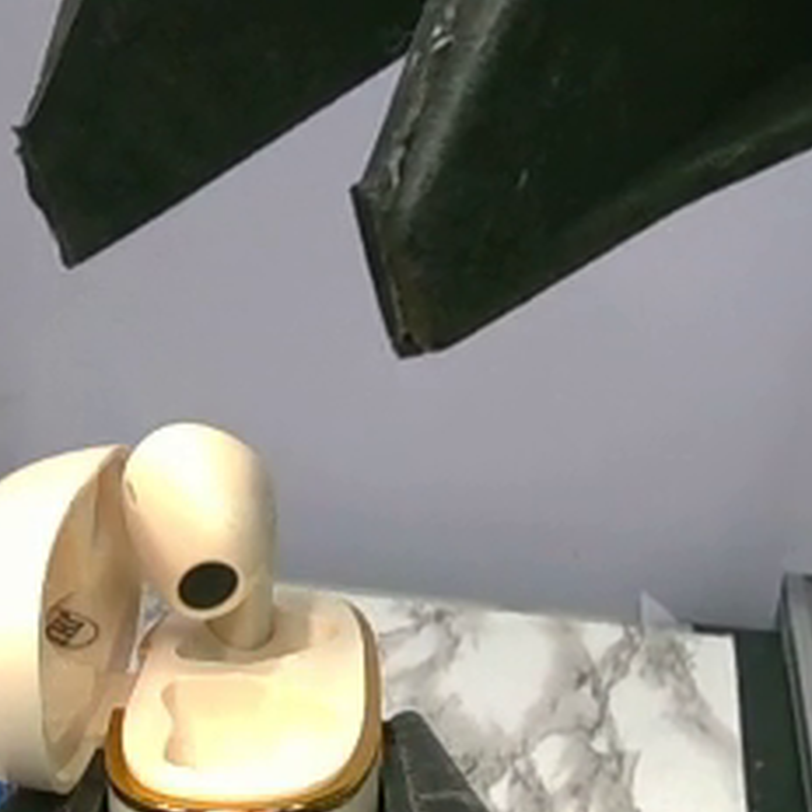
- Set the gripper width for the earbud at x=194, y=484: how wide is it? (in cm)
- The earbud at x=194, y=484 measures 1.3 centimeters across.
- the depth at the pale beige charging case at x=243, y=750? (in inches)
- The pale beige charging case at x=243, y=750 appears at a camera distance of 4.4 inches.
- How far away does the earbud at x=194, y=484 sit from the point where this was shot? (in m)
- From the viewpoint of this photo, the earbud at x=194, y=484 is 0.125 meters away.
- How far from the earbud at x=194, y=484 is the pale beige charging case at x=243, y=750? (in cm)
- The Euclidean distance from the pale beige charging case at x=243, y=750 to the earbud at x=194, y=484 measures 2.7 centimeters.
